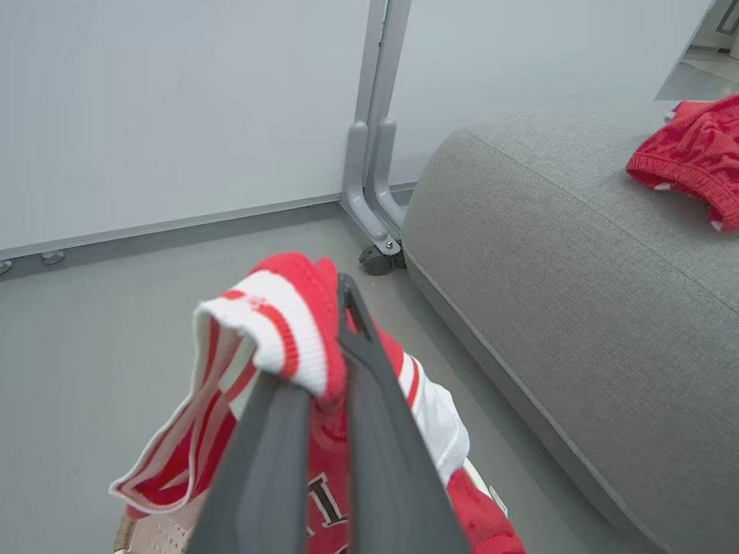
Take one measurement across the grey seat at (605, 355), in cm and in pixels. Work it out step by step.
Actual size ≈ 51.4 cm
Endpoints: (605, 108), (605, 516)
Size in pixels = 516 − 108 = 408 px
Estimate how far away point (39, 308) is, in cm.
62.0
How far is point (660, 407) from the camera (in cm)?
31.9
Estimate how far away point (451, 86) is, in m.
0.760
